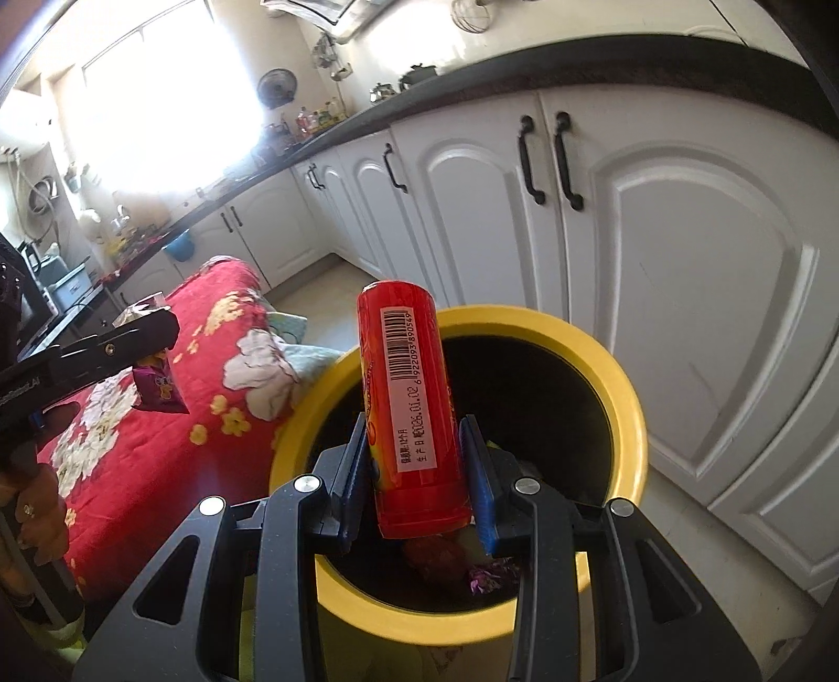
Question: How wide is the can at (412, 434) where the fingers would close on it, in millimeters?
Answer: ~28 millimeters

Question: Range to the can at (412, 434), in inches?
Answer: ~4 inches

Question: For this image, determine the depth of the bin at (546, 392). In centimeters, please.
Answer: ~27 centimeters

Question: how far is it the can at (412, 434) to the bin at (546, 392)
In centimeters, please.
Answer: ~21 centimeters

